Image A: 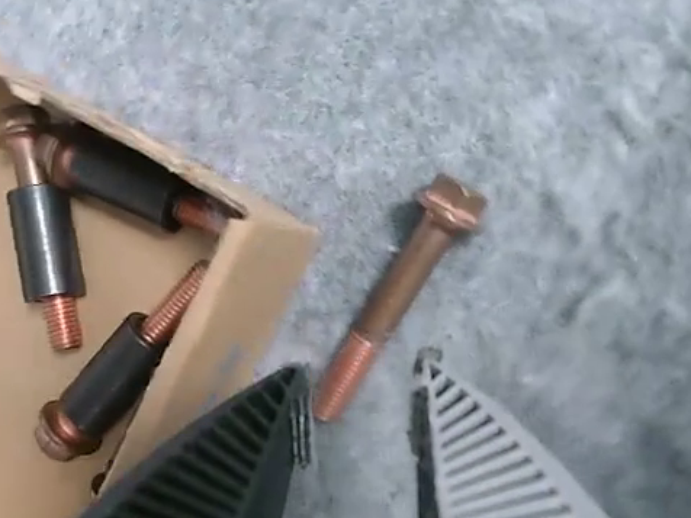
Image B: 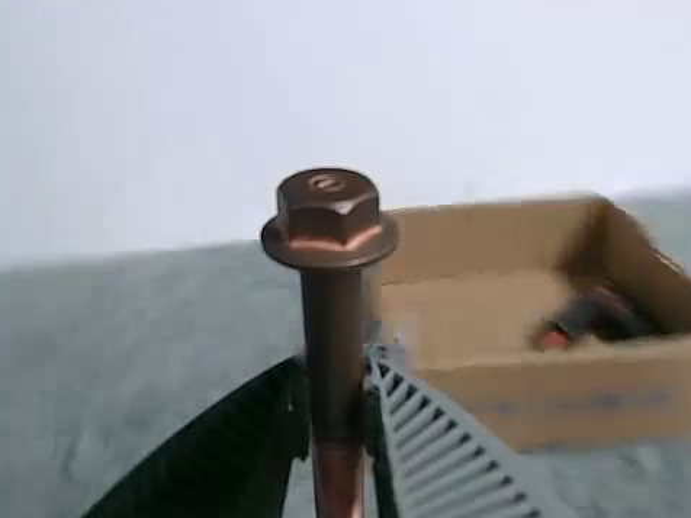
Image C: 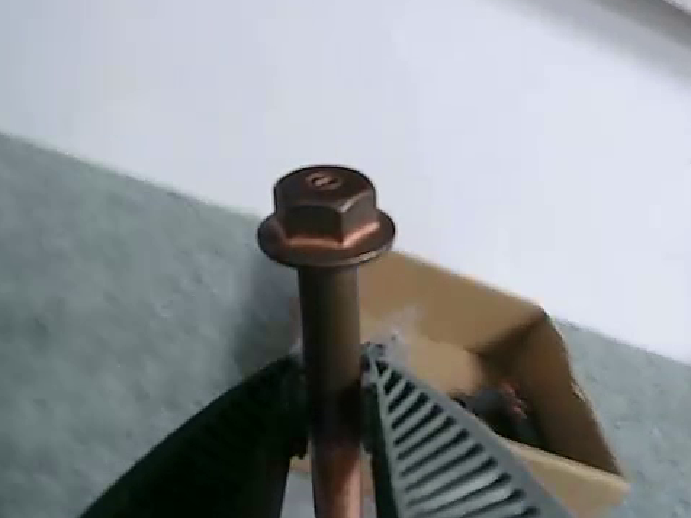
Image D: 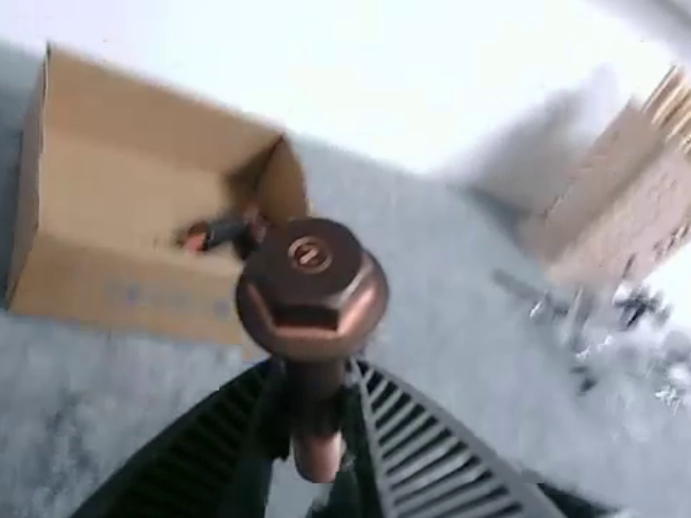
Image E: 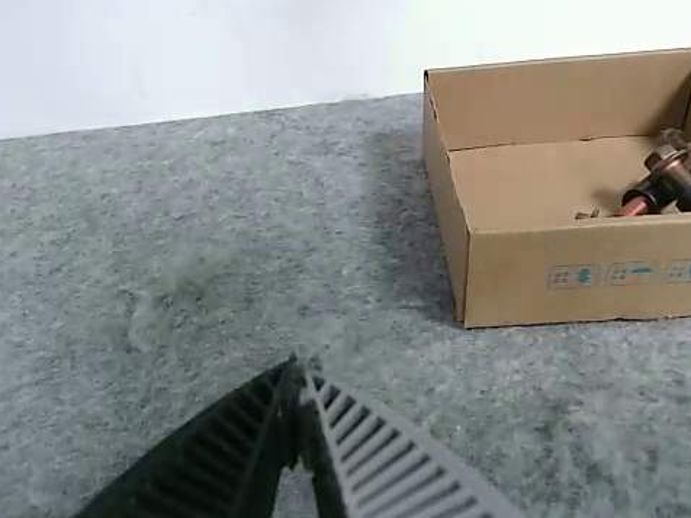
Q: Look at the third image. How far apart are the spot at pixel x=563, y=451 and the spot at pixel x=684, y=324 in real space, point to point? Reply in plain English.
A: The distance separating the spot at pixel x=563, y=451 and the spot at pixel x=684, y=324 is roughly 29.4 cm.
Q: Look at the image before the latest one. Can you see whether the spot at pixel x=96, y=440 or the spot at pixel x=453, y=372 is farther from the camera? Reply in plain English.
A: Depth comparison of the spot at pixel x=96, y=440 and the spot at pixel x=453, y=372: the farther is the spot at pixel x=453, y=372.
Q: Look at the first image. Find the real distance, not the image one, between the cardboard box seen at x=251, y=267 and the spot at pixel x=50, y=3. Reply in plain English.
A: The actual distance between the cardboard box seen at x=251, y=267 and the spot at pixel x=50, y=3 is close to 13.2 cm.
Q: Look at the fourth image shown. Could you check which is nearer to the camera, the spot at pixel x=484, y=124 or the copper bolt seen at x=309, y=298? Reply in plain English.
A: For the spot at pixel x=484, y=124 versus the copper bolt seen at x=309, y=298, closer to the camera is the copper bolt seen at x=309, y=298.
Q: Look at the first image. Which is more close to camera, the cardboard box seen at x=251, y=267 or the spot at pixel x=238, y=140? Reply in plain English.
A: Of the cardboard box seen at x=251, y=267 and the spot at pixel x=238, y=140, the lower depth value goes to the cardboard box seen at x=251, y=267.
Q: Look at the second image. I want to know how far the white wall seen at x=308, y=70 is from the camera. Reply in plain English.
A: The estimated depth of the white wall seen at x=308, y=70 from the camera is 43.3 cm.
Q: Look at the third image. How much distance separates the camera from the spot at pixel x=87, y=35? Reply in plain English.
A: In camera coordinates, the spot at pixel x=87, y=35 has a depth of 40.2 cm.
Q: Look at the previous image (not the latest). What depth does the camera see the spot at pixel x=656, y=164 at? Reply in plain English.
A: The camera is separated from the spot at pixel x=656, y=164 by 56.6 cm.
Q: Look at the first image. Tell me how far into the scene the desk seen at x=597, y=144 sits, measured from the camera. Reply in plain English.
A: The depth of the desk seen at x=597, y=144 is 16.5 cm.
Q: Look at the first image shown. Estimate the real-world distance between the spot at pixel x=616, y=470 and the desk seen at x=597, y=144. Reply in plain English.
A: Going straight from the spot at pixel x=616, y=470 to the desk seen at x=597, y=144 covers 8.1 cm.
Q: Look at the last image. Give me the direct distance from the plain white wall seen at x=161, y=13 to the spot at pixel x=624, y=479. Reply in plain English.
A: Measured point to point, the plain white wall seen at x=161, y=13 and the spot at pixel x=624, y=479 are 35.9 cm apart.
